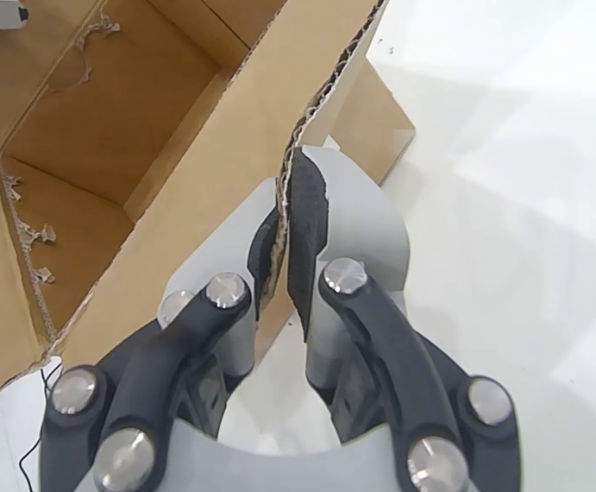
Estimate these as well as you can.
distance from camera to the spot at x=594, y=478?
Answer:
20.6 centimeters
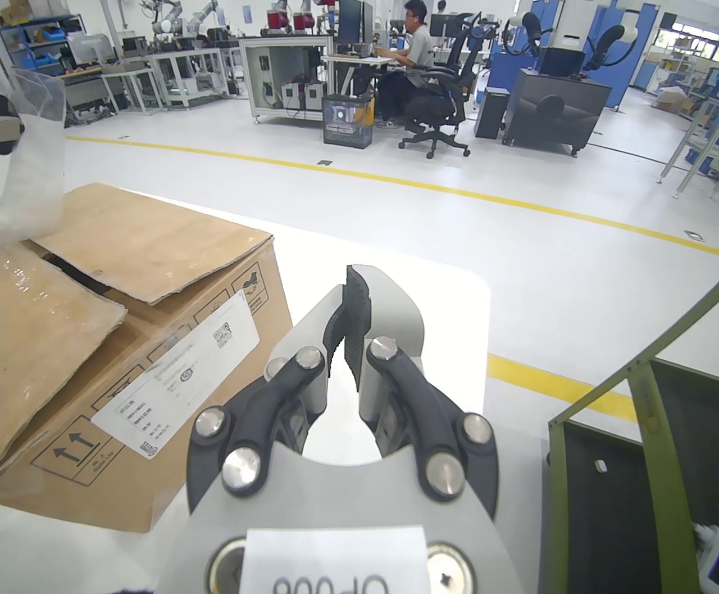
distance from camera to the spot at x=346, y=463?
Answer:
26.1 centimeters
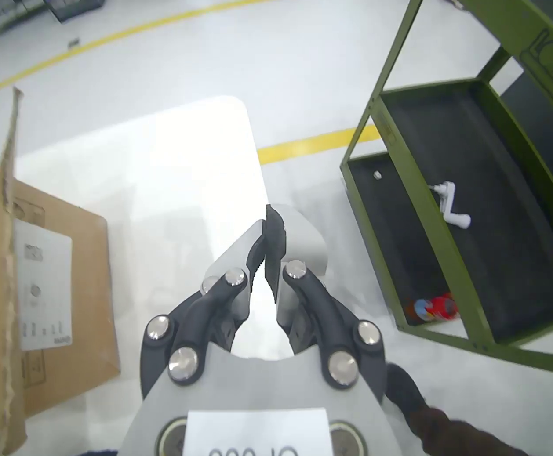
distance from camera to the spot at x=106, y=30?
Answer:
144.3 centimeters
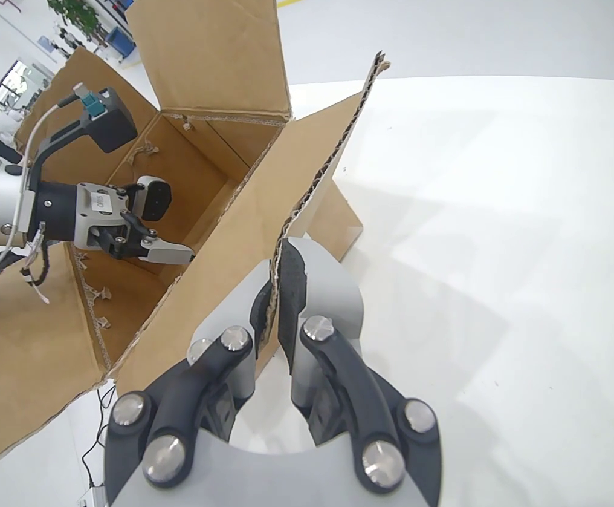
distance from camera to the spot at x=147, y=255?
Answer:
28.5 centimeters
